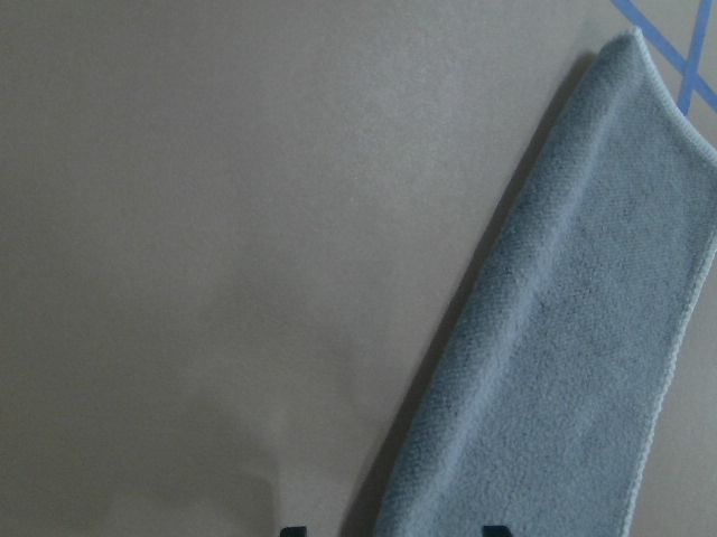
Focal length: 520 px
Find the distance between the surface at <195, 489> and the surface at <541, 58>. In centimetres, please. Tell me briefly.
Approximately 21.8 centimetres.

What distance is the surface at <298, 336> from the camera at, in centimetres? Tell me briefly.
About 17.0 centimetres from the camera.

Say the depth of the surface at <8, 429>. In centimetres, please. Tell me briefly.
Roughly 13.3 centimetres from the viewpoint.

